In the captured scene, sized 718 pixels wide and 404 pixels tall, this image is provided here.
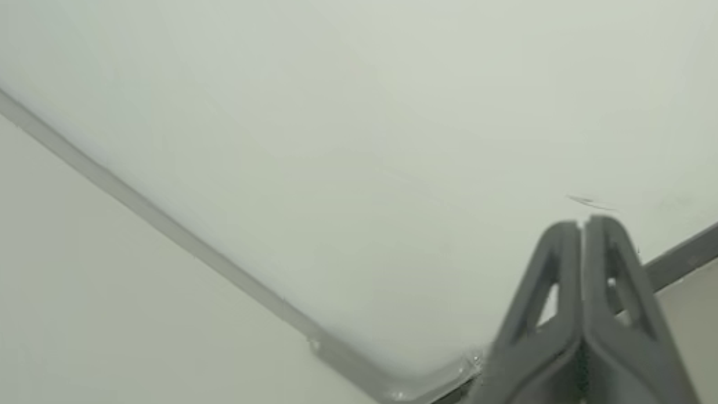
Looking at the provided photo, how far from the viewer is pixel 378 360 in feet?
3.87

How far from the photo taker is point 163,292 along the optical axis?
1047 mm

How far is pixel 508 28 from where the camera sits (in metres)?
0.78

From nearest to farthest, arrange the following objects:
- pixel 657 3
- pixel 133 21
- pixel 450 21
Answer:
pixel 657 3 < pixel 450 21 < pixel 133 21

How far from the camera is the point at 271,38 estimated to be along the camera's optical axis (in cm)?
89.0

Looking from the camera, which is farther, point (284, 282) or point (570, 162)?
point (284, 282)

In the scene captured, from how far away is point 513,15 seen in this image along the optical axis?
773 mm

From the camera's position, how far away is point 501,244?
38.01 inches

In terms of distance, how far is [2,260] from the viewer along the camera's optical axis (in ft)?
3.10

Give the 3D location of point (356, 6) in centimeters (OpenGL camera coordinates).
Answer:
(-0.1, 22.7, -82.9)

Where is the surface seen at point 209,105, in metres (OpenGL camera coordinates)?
(-0.186, 0.124, -0.976)

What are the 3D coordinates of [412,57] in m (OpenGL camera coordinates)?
(0.065, 0.174, -0.844)

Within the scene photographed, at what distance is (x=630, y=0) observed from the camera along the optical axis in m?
0.72

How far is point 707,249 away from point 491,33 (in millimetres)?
413

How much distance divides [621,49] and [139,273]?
71.1 cm

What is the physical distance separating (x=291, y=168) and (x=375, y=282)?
0.719 ft

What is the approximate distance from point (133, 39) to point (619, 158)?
62.4 cm

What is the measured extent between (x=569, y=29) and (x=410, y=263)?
1.418 ft

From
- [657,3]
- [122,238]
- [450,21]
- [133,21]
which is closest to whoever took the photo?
[657,3]

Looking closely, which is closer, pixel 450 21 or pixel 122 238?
pixel 450 21

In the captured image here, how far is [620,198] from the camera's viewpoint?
85.9 cm

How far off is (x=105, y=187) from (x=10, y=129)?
135 millimetres
